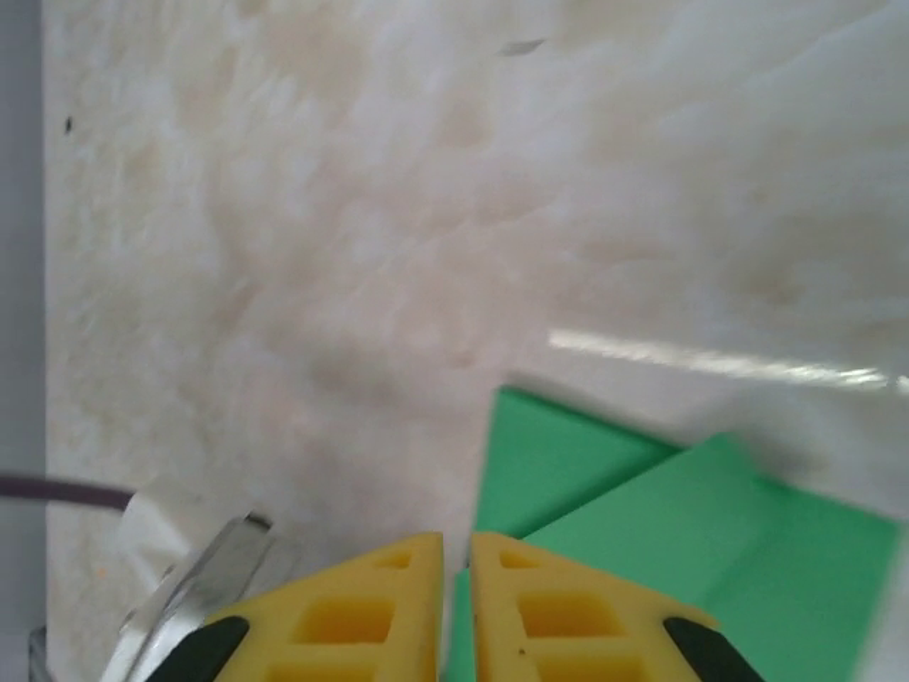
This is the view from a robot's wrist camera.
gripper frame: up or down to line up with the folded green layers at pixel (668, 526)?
The gripper should go down.
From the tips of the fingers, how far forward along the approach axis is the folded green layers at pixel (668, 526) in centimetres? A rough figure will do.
3 cm.
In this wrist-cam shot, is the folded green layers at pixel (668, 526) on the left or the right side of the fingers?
The folded green layers at pixel (668, 526)? right.
